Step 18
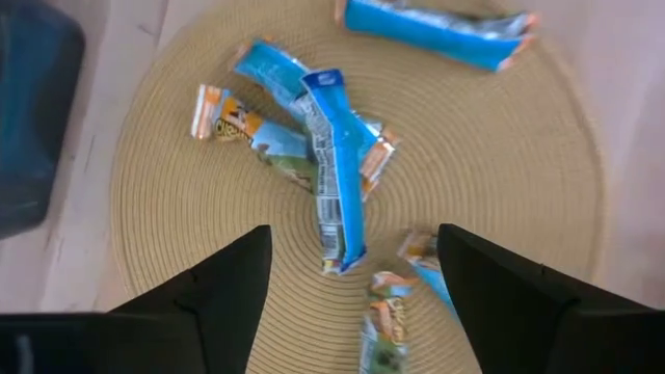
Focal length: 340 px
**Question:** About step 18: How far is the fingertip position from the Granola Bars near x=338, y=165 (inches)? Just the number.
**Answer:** 4.0

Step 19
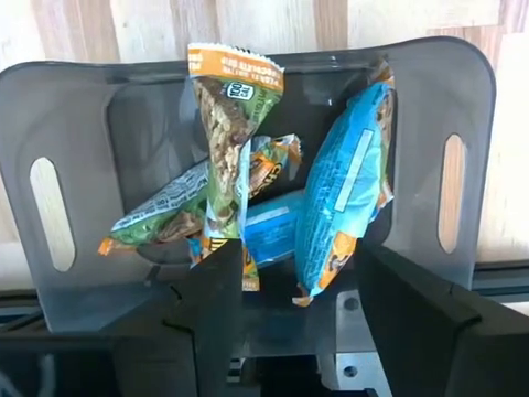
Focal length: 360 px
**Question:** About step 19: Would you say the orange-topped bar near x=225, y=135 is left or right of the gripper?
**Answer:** left

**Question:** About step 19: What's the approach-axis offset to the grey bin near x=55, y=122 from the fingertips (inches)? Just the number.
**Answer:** 3.0

